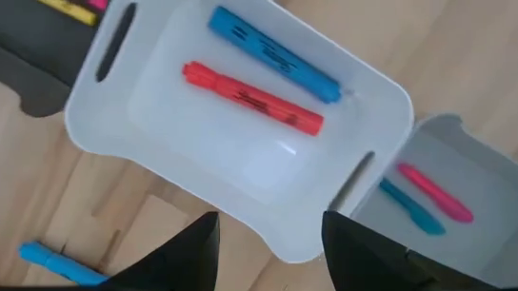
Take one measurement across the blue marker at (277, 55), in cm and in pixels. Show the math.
Real span: about 1.8 cm
Edges: (270, 67), (283, 46)
Span in pixels = sqrt((283 - 270)^2 + (67 - 46)^2) = 25 px
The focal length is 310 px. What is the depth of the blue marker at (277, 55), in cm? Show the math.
Distance from the camera = focal length * real span / span in pixels = 310 * 1.8 / 25 = 22.3 cm
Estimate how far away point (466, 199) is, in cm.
28.6
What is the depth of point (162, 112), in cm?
26.7
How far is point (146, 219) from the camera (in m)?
0.297
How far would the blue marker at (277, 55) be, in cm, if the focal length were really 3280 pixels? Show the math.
Distance from the camera = focal length * real span / span in pixels = 3280 * 1.8 / 25 = 236.2 cm
